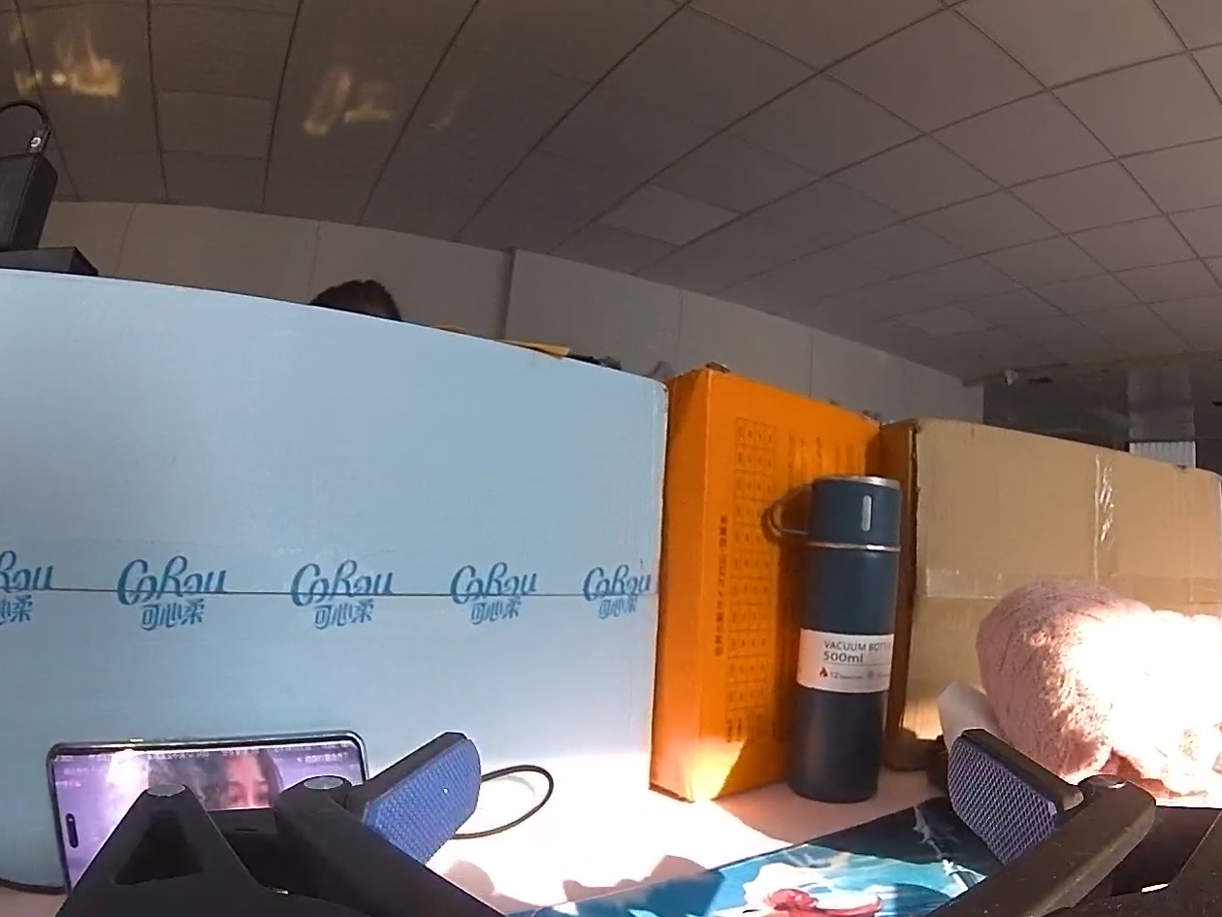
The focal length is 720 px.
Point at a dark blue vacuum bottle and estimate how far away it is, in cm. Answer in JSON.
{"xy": [852, 517], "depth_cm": 46.3}
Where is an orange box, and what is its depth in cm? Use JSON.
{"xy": [744, 442], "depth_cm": 47.8}
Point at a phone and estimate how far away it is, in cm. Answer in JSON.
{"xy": [210, 767], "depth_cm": 25.1}
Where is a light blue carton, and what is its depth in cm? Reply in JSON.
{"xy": [216, 512], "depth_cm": 26.4}
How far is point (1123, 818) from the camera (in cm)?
8.4
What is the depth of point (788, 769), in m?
0.511
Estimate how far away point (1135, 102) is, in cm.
196.0
